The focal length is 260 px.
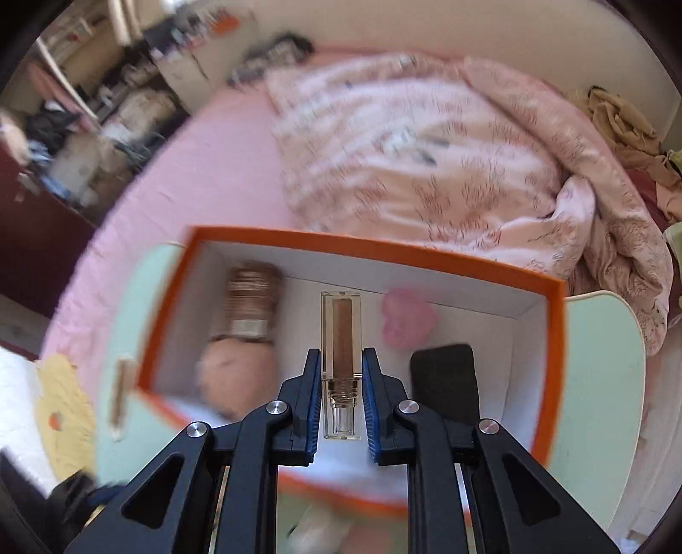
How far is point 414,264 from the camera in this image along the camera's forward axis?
136 millimetres

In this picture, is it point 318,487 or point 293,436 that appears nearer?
point 293,436

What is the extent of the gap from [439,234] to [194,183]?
713mm

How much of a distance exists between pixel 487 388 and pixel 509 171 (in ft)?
0.67

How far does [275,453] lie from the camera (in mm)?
63

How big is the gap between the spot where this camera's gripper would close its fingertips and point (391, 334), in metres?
0.05

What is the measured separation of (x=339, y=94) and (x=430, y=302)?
334mm

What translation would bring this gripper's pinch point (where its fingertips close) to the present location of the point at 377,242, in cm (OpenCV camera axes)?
(1.7, -6.1, 0.2)

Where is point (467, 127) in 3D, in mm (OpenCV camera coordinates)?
(141, -182, 228)

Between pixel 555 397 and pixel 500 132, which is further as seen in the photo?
pixel 500 132

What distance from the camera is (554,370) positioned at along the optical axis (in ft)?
0.29

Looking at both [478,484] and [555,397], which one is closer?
[478,484]

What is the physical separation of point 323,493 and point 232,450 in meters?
0.06

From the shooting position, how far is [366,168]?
25.8 centimetres

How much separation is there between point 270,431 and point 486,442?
62mm

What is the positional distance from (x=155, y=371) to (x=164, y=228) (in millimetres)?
623

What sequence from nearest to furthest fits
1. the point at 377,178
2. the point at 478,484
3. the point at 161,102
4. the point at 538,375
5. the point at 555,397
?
the point at 478,484
the point at 555,397
the point at 538,375
the point at 377,178
the point at 161,102

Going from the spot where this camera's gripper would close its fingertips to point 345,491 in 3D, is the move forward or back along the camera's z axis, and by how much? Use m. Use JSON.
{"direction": "back", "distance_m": 0.036}

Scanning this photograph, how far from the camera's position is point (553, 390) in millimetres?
85

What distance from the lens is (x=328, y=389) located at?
0.363 ft

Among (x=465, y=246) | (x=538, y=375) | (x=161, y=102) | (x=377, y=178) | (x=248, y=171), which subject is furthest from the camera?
(x=161, y=102)

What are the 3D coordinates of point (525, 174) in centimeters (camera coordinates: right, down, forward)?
(18.8, -11.8, 20.0)

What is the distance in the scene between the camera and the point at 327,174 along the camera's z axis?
0.984ft

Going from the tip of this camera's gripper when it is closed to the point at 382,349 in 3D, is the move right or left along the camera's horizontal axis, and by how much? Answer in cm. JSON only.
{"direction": "right", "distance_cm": 2.5}

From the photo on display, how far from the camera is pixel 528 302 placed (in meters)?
0.13

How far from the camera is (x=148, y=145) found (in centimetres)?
99.6

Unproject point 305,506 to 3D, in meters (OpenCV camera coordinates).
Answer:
(-0.025, 0.149, 0.134)
